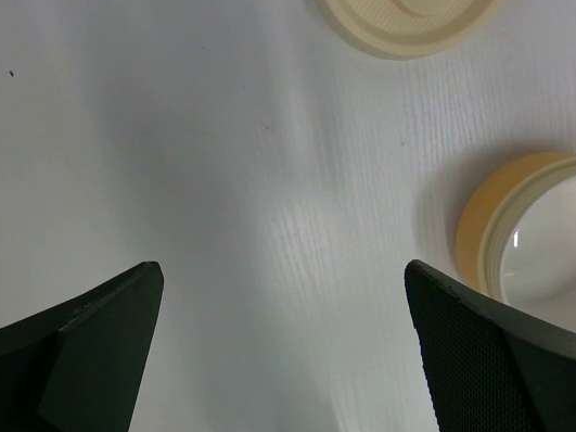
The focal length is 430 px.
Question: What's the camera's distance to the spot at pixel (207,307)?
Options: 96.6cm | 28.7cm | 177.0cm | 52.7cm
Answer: 28.7cm

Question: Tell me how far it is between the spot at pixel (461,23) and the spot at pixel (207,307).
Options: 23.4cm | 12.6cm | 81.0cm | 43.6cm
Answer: 23.4cm

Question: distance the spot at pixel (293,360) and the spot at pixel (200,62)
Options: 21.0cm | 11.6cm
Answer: 21.0cm

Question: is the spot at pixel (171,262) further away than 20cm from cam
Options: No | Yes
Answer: Yes

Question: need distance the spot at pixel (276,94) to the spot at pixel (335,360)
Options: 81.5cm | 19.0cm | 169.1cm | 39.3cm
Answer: 19.0cm

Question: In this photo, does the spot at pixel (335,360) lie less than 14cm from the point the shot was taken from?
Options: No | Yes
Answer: No

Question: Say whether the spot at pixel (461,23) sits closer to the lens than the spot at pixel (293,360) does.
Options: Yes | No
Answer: Yes

